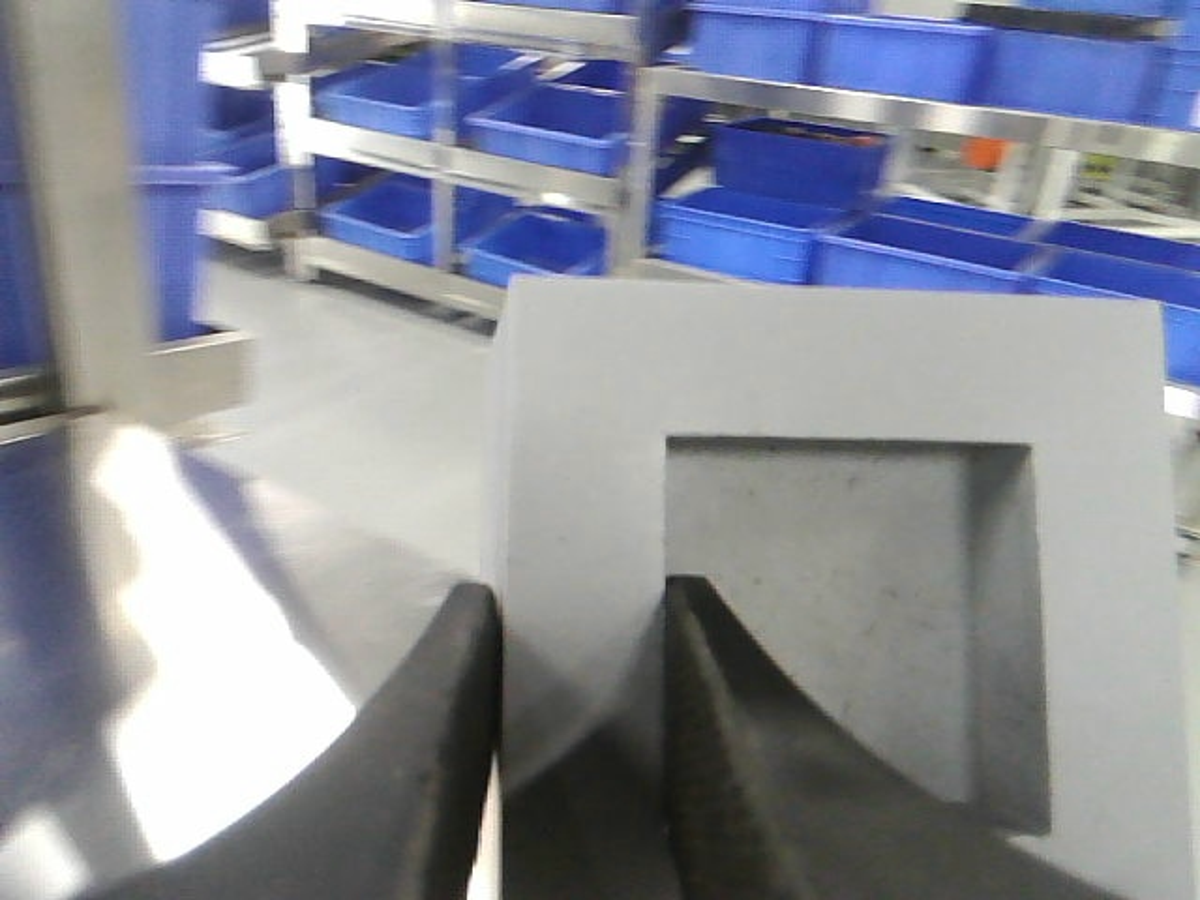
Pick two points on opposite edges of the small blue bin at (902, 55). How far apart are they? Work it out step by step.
True size ≈ 37.9 cm
Endpoints: (817, 45), (981, 65)
Apparent size = √((981 − 817)² + (65 − 45)²) = 165 px
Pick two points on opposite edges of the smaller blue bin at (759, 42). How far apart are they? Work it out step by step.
True size ≈ 31.8 cm
Endpoints: (693, 35), (814, 49)
Apparent size = √((814 − 693)² + (49 − 35)²) = 122 px
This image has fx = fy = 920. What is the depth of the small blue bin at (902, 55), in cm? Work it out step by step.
Depth = focal length × true size / apparent size = 920 × 37.9 / 165 = 211.3 cm
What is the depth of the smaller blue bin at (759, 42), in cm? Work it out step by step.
Depth = focal length × true size / apparent size = 920 × 31.8 / 122 = 239.8 cm
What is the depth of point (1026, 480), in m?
0.12
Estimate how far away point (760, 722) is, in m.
0.08
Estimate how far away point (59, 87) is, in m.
0.61
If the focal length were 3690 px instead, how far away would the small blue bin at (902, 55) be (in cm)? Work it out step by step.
Depth = focal length × true size / apparent size = 3690 × 37.9 / 165 = 847.6 cm
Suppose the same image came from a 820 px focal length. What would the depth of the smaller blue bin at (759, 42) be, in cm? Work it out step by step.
Depth = focal length × true size / apparent size = 820 × 31.8 / 122 = 213.7 cm
